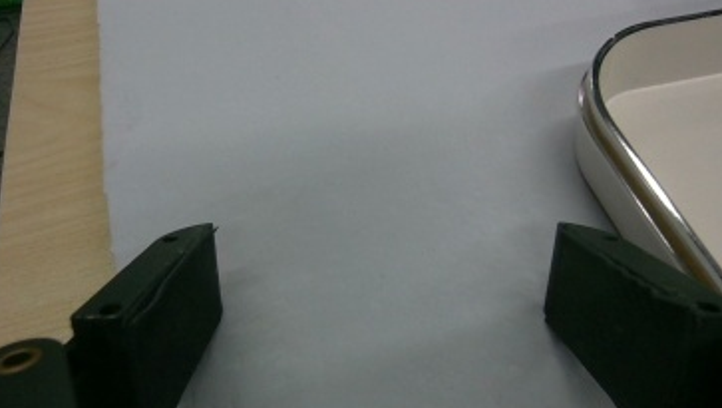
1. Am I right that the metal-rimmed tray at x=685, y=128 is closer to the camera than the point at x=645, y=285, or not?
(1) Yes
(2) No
2
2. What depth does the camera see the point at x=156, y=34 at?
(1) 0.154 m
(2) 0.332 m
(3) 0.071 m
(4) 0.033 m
1
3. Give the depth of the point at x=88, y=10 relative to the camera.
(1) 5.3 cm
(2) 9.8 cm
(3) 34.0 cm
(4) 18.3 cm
4
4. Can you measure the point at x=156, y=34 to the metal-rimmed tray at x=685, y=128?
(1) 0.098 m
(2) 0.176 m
2
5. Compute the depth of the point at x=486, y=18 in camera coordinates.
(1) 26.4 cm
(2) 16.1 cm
2
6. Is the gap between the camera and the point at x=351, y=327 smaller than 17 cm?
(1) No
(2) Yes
2
